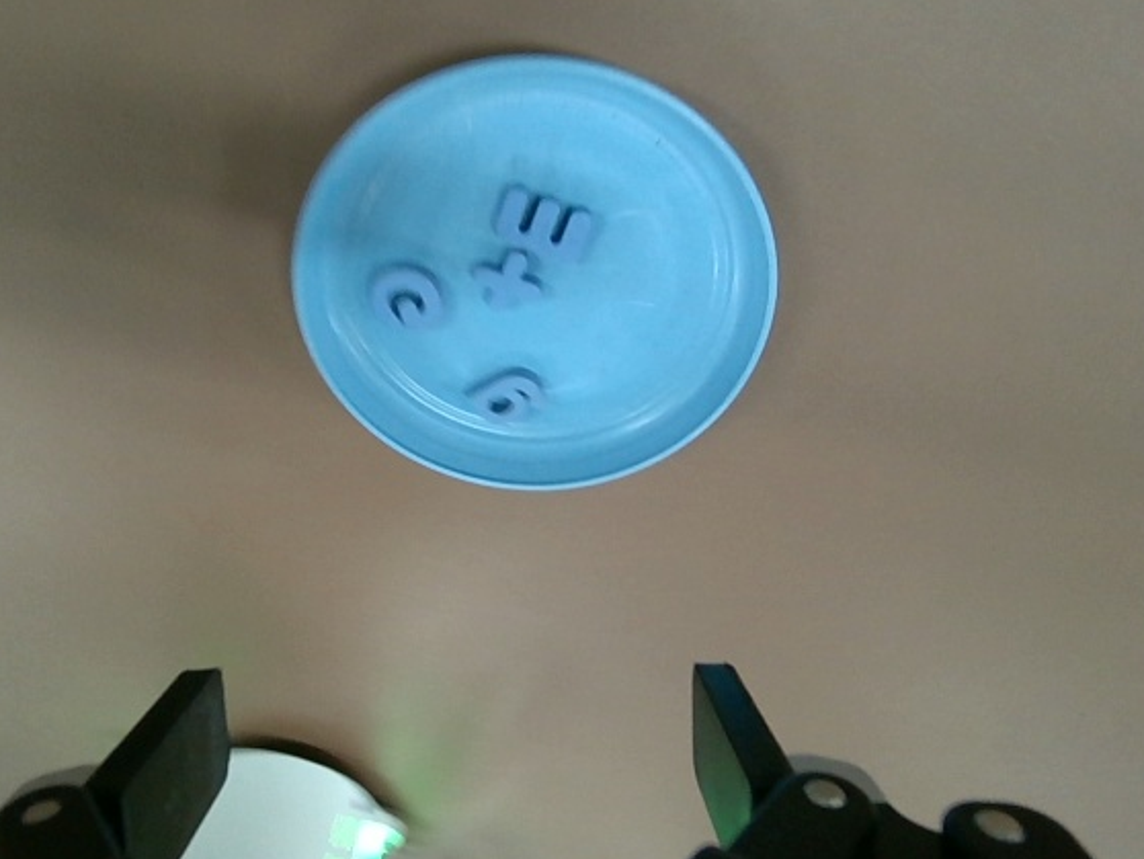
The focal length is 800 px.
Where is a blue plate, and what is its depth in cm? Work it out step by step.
Position in the image: (536, 283)
Edge pixels: (294, 272), (775, 272)
Size in pixels = 775 - 294 = 481 px
True size ≈ 19.3 cm
Distance from the camera = focal length * true size / size in pixels = 800 * 19.3 / 481 = 32.1 cm
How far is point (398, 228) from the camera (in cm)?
32.9
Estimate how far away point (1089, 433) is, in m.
0.377
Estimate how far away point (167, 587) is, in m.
0.475
